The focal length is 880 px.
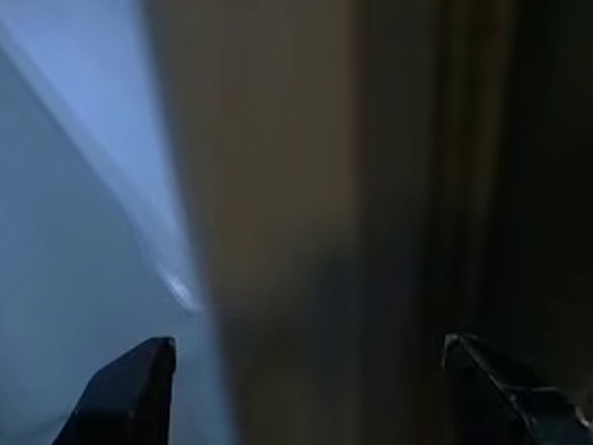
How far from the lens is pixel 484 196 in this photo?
0.444ft

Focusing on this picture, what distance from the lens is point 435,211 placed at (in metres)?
0.137

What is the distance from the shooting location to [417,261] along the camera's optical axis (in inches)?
5.56

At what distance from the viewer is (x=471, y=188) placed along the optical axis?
0.135m

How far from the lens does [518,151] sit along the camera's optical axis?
133 mm

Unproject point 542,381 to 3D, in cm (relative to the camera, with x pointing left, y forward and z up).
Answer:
(-2.9, 10.5, -1.9)

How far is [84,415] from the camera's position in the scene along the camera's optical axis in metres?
0.094

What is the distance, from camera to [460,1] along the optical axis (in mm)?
123

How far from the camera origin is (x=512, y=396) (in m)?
0.097

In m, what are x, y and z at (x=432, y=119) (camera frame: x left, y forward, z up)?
(-0.020, 0.131, 0.015)

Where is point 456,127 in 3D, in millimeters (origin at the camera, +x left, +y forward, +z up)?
(-23, 131, 14)

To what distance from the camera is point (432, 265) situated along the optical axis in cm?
14.2
